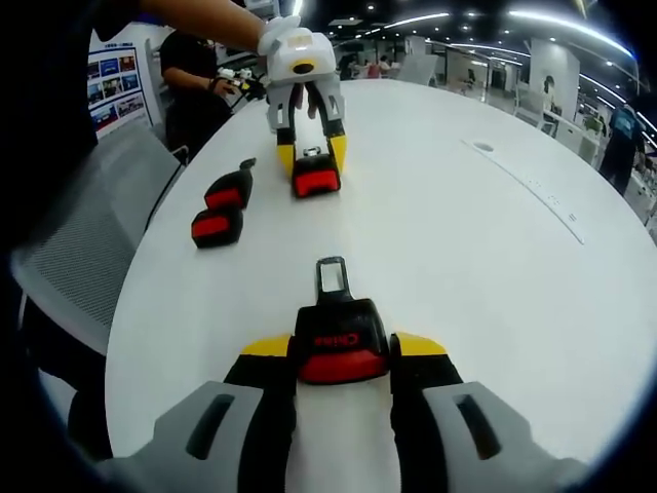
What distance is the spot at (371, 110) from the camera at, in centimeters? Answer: about 52.0 cm
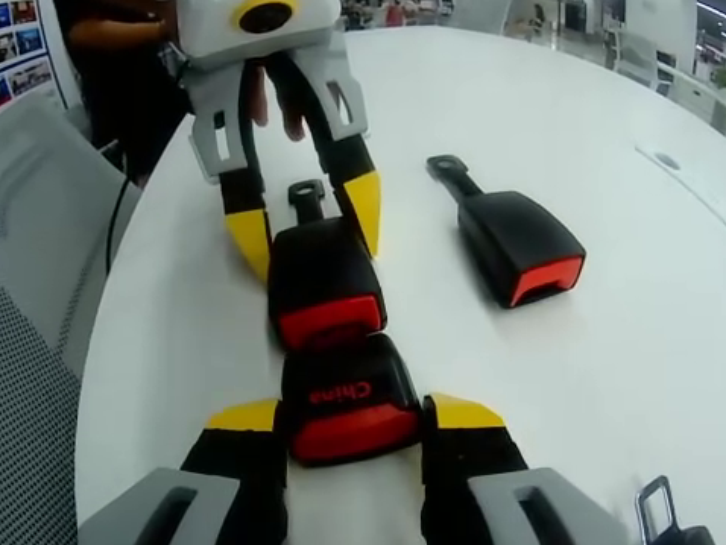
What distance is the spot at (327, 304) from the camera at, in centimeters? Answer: about 13.1 cm
